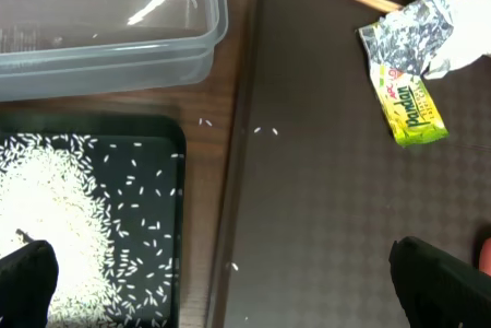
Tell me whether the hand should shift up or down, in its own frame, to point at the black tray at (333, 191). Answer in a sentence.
To aim directly at the black tray at (333, 191), the end effector must shift, in its own frame, down.
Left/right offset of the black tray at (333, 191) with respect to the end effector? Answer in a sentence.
The off-center distance of the black tray at (333, 191) from the gripper centerline is 9.9 centimeters right.
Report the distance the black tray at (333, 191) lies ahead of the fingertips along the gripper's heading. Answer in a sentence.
Along the tool axis, the black tray at (333, 191) sits beyond the tool tip by 19.7 centimeters.
